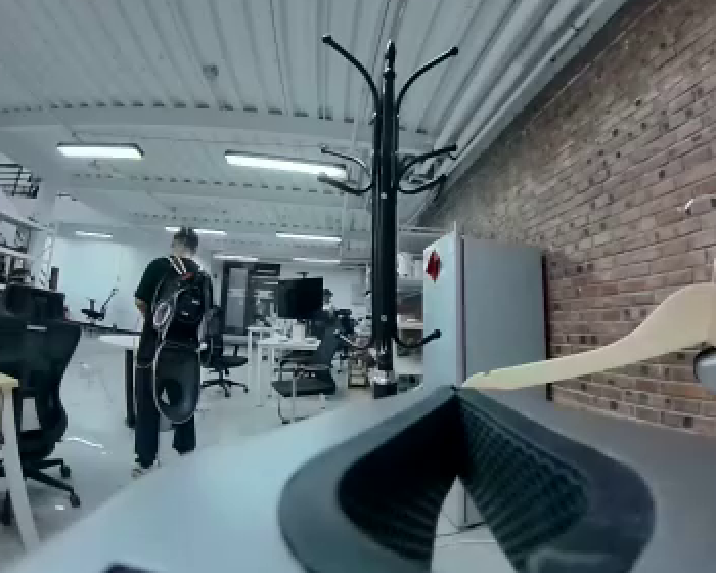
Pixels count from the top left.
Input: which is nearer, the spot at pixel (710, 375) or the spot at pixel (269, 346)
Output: the spot at pixel (710, 375)
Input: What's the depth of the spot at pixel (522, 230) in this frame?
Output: about 5.9 ft
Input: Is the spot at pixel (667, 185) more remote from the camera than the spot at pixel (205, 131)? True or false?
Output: false
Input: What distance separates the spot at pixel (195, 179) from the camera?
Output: about 14.4 ft
